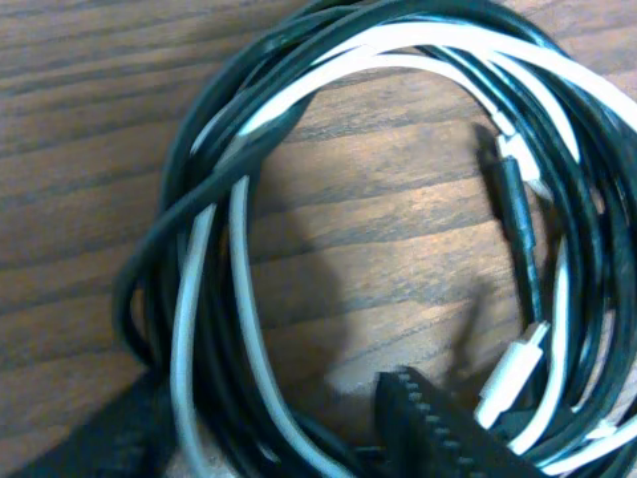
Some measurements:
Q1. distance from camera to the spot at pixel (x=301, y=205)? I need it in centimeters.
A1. 11.4 centimeters.

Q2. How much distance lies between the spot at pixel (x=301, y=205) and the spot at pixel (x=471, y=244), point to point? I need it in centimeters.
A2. 5.2 centimeters.

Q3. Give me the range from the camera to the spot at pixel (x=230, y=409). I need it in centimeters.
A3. 9.5 centimeters.

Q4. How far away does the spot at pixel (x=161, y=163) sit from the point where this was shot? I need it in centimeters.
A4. 10.5 centimeters.

